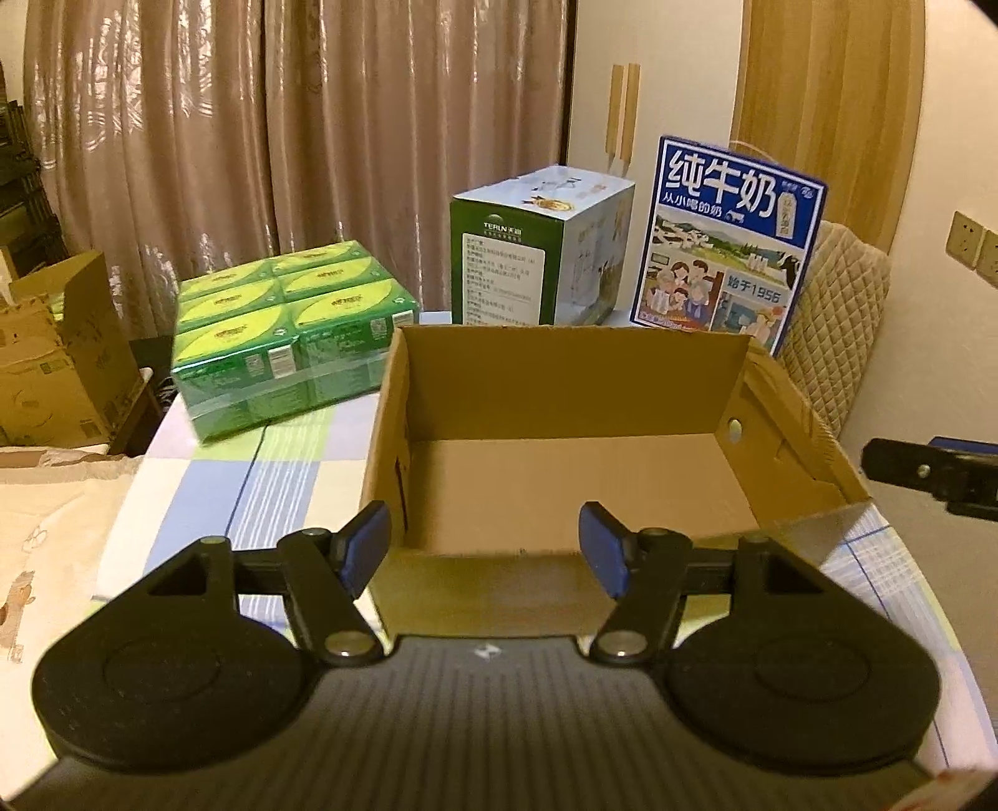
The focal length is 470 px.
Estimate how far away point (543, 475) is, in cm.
42.3
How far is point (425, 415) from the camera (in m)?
0.429
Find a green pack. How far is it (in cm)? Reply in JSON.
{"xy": [344, 330], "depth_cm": 44.5}
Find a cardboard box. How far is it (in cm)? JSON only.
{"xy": [500, 429], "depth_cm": 44.6}
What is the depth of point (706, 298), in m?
0.578
